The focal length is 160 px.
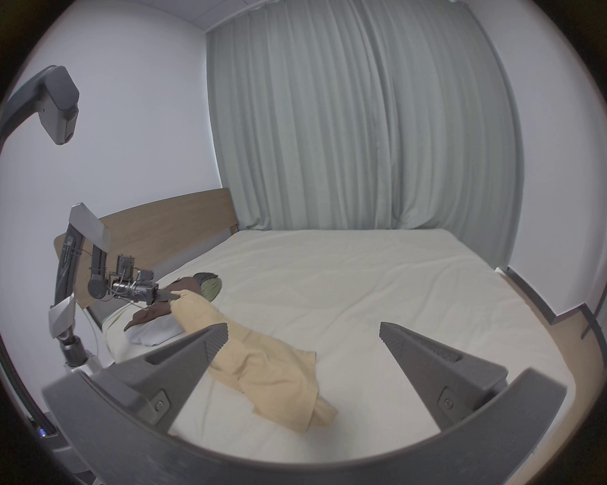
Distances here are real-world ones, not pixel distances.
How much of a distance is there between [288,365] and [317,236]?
1046 mm

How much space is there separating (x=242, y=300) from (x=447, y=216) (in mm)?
1559

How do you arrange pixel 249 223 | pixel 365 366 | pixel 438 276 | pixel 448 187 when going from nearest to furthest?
pixel 365 366 < pixel 438 276 < pixel 448 187 < pixel 249 223

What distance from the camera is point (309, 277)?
750 millimetres

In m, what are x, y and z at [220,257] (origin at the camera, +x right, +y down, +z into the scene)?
(-0.581, 0.104, 1.075)

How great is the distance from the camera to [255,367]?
306 mm

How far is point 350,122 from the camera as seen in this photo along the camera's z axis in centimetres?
104.7

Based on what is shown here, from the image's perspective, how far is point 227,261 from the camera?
39.57 inches

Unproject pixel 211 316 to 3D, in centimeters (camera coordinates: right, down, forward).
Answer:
(-24.8, 20.0, 38.9)

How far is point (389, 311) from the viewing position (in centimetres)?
48.2

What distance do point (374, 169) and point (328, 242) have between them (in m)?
0.682

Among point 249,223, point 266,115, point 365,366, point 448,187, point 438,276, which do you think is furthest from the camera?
point 249,223

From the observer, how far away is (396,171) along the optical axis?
1068 mm

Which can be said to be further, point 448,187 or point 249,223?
point 249,223

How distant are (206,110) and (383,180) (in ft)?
5.922

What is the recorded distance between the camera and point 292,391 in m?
0.265

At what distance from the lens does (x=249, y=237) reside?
1432mm

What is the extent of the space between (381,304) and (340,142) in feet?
3.824

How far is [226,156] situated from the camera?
54.10 inches

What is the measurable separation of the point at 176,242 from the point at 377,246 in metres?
1.387

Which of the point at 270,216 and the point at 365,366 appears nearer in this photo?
the point at 365,366

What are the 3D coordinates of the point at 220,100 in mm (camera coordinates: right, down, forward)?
(-799, -1378, 1162)
